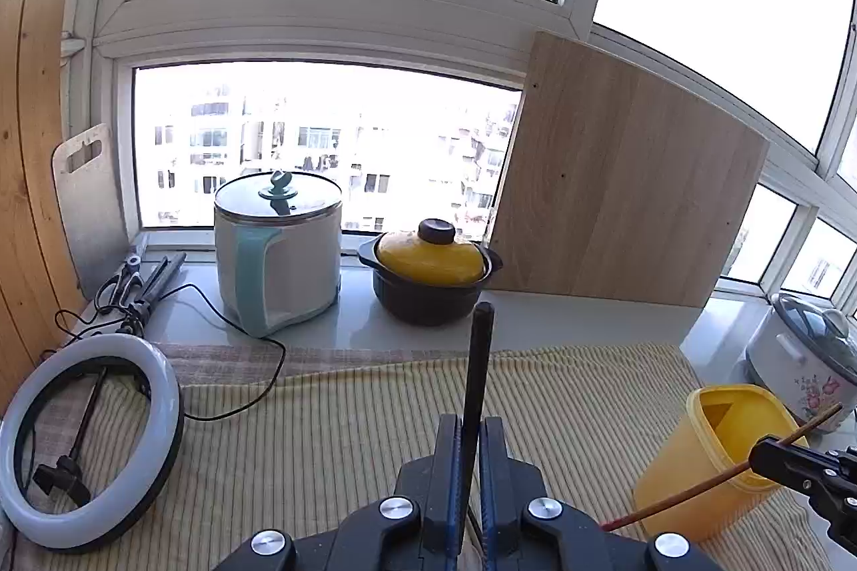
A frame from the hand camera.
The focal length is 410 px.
Question: Cropping away the half of the image without the part of the striped cloth at (590, 415), which half would be kept, right or left?
Answer: right

Question: If I push the striped cloth at (590, 415) from its right side, will it move toward the centre or away from the centre of the photo?
Answer: toward the centre

